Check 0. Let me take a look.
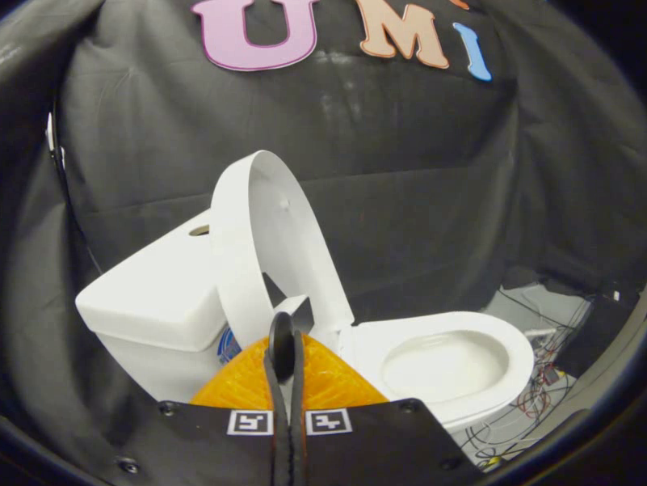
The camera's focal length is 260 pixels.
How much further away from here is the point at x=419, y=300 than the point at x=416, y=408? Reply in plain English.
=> Roughly 79.4 centimeters farther from the camera.
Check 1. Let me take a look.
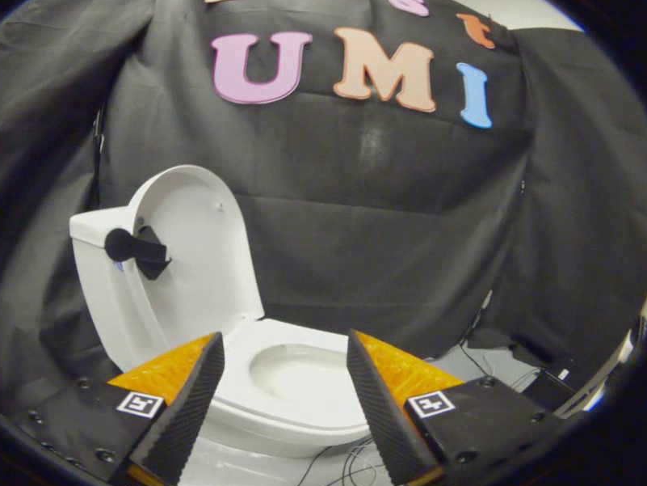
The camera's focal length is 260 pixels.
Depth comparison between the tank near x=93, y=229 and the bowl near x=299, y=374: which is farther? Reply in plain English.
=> The bowl.
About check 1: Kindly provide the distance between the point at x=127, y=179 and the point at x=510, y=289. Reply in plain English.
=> ~163.4 centimeters
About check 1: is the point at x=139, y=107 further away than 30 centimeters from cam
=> Yep.
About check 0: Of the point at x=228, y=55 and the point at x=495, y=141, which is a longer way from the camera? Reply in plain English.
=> The point at x=495, y=141 is the farther one.
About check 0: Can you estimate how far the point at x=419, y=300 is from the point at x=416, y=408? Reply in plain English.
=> It's about 86.5 centimeters.
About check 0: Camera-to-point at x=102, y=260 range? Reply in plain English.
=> I'd estimate 47.3 centimeters.
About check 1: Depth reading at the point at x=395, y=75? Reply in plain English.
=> The point at x=395, y=75 sits about 62.7 centimeters away.
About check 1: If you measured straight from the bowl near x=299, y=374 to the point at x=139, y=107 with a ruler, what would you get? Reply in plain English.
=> About 97.6 centimeters, straight-line.
